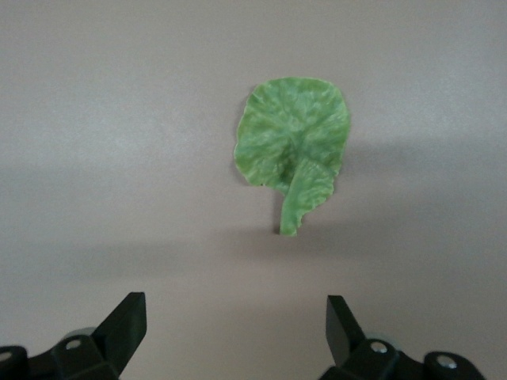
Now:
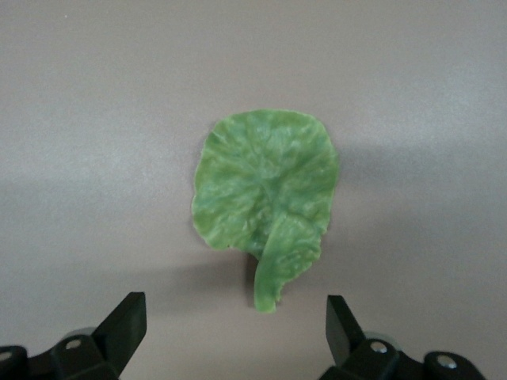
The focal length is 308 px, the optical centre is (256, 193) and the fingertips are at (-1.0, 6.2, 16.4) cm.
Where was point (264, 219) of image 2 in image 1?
[290, 164]
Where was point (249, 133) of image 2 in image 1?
[281, 95]
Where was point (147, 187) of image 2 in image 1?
[200, 136]
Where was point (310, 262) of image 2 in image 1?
[325, 197]
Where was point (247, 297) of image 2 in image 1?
[274, 225]
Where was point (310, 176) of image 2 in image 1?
[327, 131]
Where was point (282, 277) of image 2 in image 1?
[303, 208]
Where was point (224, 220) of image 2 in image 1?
[260, 163]
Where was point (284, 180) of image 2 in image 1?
[307, 133]
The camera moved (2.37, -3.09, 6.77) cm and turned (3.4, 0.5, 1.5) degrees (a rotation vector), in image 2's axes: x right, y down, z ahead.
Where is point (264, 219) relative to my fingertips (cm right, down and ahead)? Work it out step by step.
Match in image 1: (290, 164)
Lens distortion: small
Corrected for the turn = (290, 164) rotated by (-3.4, -0.5, -1.5) degrees = (287, 182)
Parallax in y = 182 - 219 = -37 px
Pixels from centre = 182 - 193 = -11 px
Depth = (focal length * move down - pixels from centre * move ahead) / parallax = (308 * (-3.09) - (-11) * 6.77) / (-37) = (-951.72 - (-74.47)) / (-37) = -877.25 / (-37) = 23.7 cm
Right of the camera = (x - centre x) * depth / focal length = (264 - 256) * 23.7 / 308 = 0.6 cm
Down from the camera = (y - centre y) * depth / focal length = (219 - 193) * 23.7 / 308 = 2.0 cm
From the fingertips = (right, down, depth) - fingertips = (0.6, 2.0, 23.7) - (-1.0, 6.2, 16.4) = (1.6, -4.2, 7.3) cm
Would the fingertips close on that exact spot? no
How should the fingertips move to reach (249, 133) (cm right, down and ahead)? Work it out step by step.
Match in image 1: (281, 95)
Lens distortion: small
Corrected for the turn = (281, 95) rotated by (-3.4, -0.5, -1.5) degrees = (276, 114)
Parallax in x = 276 - 249 = 27 px
Pixels from centre = 276 - 256 = 20 px
Depth = (focal length * move right - pixels from centre * move ahead) / parallax = (308 * 2.37 - 20 * 6.77) / 27 = (729.96 - 135.4) / 27 = 594.56 / 27 = 22.0 cm
Right of the camera = (x - centre x) * depth / focal length = (249 - 256) * 22.0 / 308 = -0.5 cm
Down from the camera = (y - centre y) * depth / focal length = (133 - 193) * 22.0 / 308 = -4.3 cm
From the fingertips = (right, down, depth) - fingertips = (-0.5, -4.3, 22.0) - (-1.0, 6.2, 16.4) = (0.5, -10.5, 5.6) cm
Would the fingertips close on that exact spot? no
